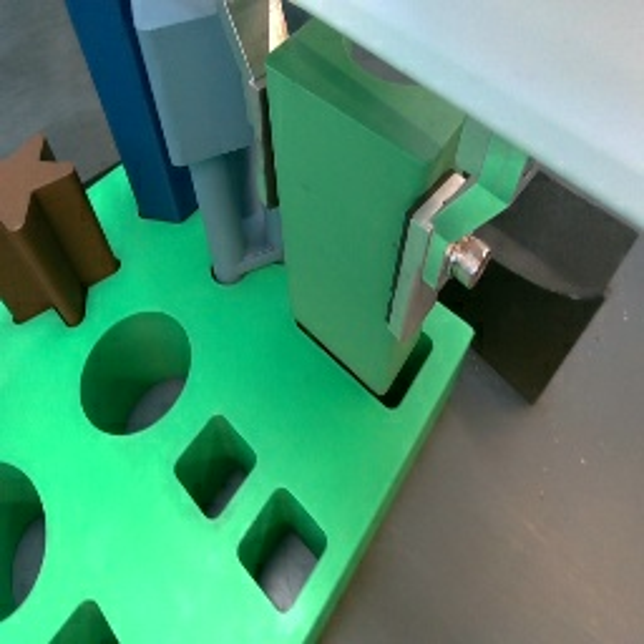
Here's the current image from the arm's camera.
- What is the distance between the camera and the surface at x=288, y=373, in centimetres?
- Approximately 18.7 cm.
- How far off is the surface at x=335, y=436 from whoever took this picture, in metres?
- Approximately 0.172 m.
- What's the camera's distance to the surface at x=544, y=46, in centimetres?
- Approximately 5.8 cm.
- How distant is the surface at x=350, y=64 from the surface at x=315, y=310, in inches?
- Approximately 3.3 in.
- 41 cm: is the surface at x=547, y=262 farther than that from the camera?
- No.
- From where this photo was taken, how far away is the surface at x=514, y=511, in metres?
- Approximately 0.204 m.
